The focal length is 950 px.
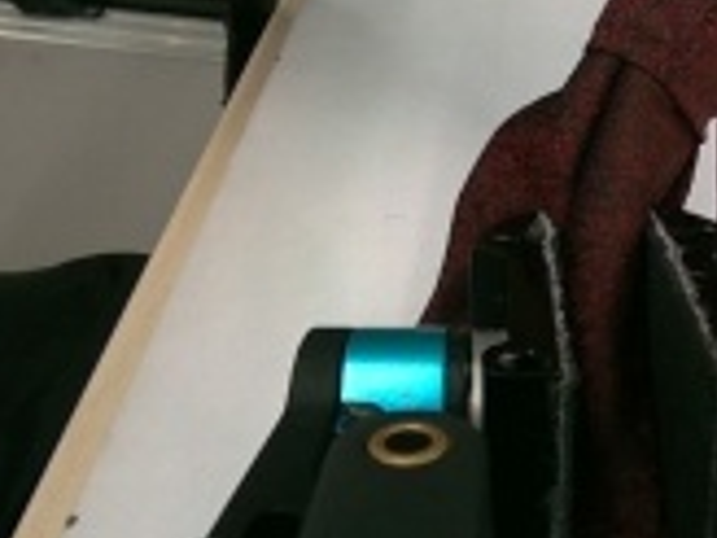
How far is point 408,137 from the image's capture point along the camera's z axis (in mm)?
341

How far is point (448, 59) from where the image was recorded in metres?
0.37

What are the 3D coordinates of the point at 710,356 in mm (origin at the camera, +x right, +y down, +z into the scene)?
(28, 7, 74)

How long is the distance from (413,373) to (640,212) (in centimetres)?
2.7

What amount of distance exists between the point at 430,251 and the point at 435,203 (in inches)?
0.87

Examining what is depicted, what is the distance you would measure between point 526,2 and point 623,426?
0.34m

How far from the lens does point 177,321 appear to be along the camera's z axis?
0.949ft

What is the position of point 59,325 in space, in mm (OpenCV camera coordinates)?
(-129, 25, 442)

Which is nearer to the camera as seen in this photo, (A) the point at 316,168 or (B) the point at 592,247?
(B) the point at 592,247

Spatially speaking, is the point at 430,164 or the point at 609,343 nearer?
the point at 609,343

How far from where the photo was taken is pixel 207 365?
0.28 meters

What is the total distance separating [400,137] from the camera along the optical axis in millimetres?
341

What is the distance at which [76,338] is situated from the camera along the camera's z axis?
17.24 inches

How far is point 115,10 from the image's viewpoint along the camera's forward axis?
155.0 cm

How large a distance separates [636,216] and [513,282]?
13 millimetres

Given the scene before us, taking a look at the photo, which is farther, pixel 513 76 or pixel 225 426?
pixel 513 76

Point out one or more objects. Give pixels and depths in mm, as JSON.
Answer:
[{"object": "fabric", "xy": [666, 19], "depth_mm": 82}]

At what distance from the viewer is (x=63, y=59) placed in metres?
1.48
